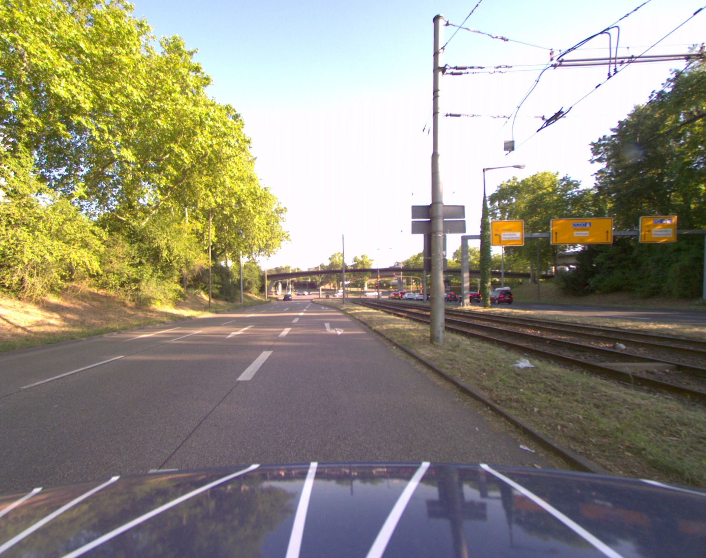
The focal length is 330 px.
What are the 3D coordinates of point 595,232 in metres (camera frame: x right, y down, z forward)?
(18.35, -3.47, 28.21)

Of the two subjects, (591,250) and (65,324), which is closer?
(65,324)

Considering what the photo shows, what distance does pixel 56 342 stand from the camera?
34.5 feet

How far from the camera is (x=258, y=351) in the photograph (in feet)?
30.4

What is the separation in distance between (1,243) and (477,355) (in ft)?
60.6

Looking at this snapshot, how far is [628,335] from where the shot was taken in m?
12.3

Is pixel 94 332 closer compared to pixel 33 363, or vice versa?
pixel 33 363

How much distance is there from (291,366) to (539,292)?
4810 centimetres

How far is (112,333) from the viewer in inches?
530

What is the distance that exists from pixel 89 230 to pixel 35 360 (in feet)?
33.7

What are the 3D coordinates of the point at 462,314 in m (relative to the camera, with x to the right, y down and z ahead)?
(7.21, 2.47, 23.55)

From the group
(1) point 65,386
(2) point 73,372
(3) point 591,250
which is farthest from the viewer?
(3) point 591,250

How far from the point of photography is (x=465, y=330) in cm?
1446

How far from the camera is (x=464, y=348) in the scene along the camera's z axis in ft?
29.1

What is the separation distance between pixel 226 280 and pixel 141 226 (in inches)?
716

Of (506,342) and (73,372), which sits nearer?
(73,372)

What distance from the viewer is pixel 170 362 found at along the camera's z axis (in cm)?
790

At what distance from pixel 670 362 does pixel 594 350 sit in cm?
158

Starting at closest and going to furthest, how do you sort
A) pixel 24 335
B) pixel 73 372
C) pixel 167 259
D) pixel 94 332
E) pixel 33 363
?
pixel 73 372 → pixel 33 363 → pixel 24 335 → pixel 94 332 → pixel 167 259

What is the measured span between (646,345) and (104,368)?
1484 cm

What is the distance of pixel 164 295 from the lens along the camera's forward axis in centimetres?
2562

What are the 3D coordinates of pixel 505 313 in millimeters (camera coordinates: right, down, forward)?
(8826, 2098, 20748)

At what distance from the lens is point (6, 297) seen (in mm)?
13622
